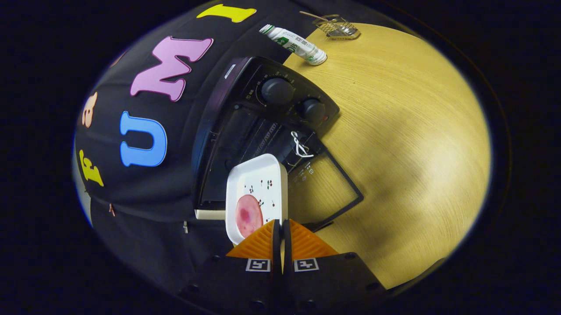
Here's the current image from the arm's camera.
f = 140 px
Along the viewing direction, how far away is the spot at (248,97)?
I'd say 141 millimetres.
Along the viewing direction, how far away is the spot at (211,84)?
I'd say 468 millimetres.
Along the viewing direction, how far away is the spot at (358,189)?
I'd say 195 millimetres.
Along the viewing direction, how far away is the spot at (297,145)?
I'd say 230 millimetres.
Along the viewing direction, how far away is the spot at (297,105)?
I'd say 177 millimetres.
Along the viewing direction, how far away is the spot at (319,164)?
I'd say 271 millimetres.
